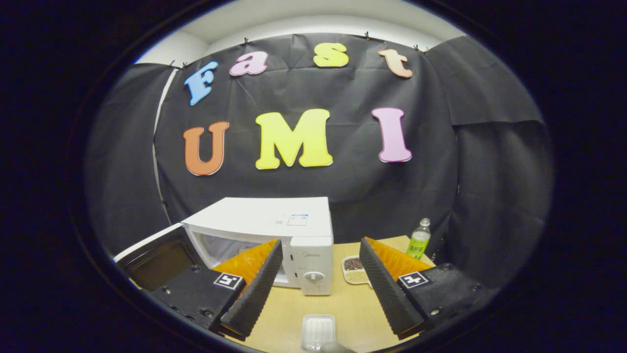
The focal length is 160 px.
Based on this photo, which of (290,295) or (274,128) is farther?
(274,128)

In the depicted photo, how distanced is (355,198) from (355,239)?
26.3 centimetres

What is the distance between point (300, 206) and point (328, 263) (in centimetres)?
25.6

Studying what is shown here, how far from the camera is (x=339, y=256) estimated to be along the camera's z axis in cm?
55.2

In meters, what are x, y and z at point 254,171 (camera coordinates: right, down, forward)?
(-0.296, -0.050, 0.717)

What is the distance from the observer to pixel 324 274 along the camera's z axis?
0.945 feet

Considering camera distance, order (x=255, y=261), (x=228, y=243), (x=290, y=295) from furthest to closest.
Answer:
1. (x=228, y=243)
2. (x=290, y=295)
3. (x=255, y=261)

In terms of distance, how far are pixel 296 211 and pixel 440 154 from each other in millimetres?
800

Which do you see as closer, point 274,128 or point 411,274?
point 411,274

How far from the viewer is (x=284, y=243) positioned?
0.30 m

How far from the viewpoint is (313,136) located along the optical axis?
0.70 meters

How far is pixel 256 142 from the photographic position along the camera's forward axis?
69.4 cm

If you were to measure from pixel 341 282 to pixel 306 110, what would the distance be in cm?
80.7

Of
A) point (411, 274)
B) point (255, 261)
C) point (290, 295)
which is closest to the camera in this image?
point (411, 274)

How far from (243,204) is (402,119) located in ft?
2.70

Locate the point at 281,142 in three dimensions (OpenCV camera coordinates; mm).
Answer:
(-162, -200, 708)

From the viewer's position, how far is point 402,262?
0.09 metres

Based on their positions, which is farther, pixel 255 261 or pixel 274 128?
pixel 274 128

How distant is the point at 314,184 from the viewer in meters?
0.72

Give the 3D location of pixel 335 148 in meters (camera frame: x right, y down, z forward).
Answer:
(0.089, -0.166, 0.698)

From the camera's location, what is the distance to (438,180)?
2.179 feet

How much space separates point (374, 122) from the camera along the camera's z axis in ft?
2.15

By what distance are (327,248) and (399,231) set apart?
664 mm
